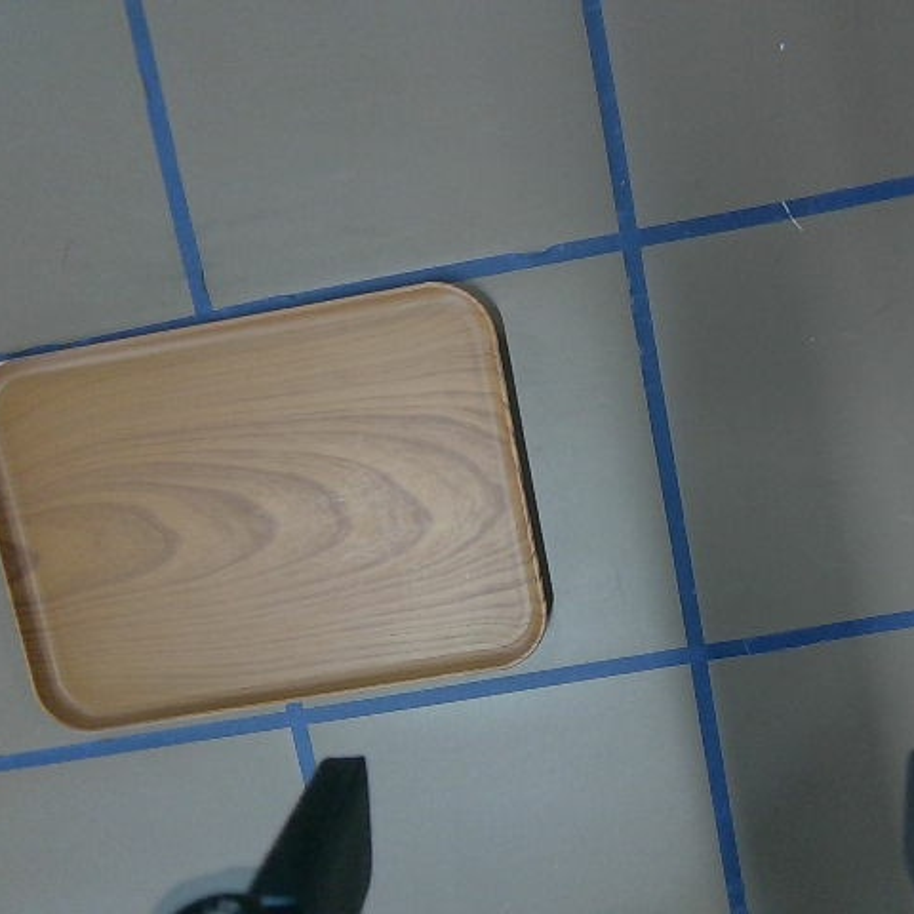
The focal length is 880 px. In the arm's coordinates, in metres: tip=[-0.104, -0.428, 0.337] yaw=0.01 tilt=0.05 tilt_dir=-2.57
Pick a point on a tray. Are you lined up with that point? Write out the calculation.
Tray: at (259, 509)
Spot straight below the gripper: (611, 480)
Error right in the picture ~ -0.202 m
Error up in the picture ~ -0.015 m
Picture right, in the arm's axes = (cos(yaw), sin(yaw)) = (cos(0.01), sin(0.01)) = (1.000, 0.010)
Picture up, in the arm's axes = (-sin(yaw), cos(yaw)) = (-0.010, 1.000)
Move = error right * picture right + error up * picture up = -0.202 * (1.000, 0.010) + (-0.015) * (-0.010, 1.000) = (-0.202, -0.017) m
Goal = tip + move = (-0.104, -0.428) + (-0.202, -0.017) = (-0.306, -0.445) m
Length of the move = sqrt((-0.202)**2 + (-0.017)**2) = 0.203 m
Lined up (within 0.02 m)? 0.203 >= 0.02, so no
